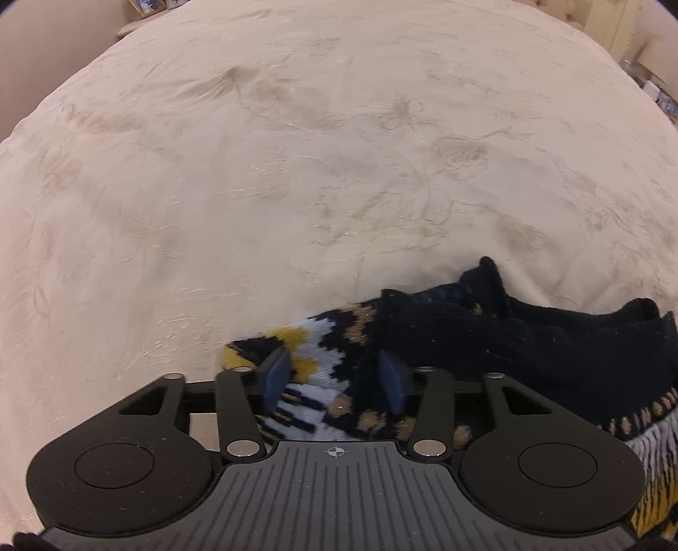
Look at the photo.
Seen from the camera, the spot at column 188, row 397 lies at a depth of 84 millimetres.
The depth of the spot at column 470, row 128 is 232 millimetres.
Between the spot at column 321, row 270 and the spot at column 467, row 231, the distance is 104 millimetres.
